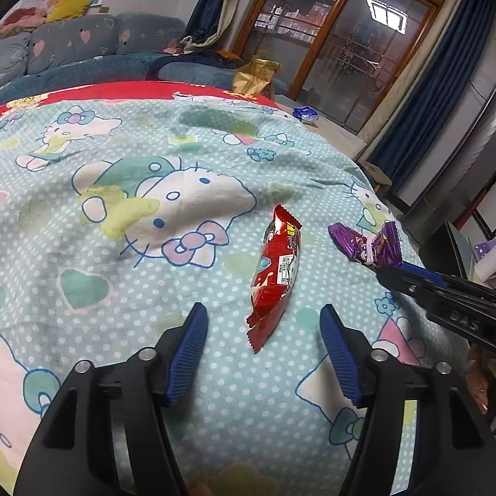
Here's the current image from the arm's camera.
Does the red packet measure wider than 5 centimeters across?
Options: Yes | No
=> No
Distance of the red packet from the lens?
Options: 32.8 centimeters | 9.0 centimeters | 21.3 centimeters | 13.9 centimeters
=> 13.9 centimeters
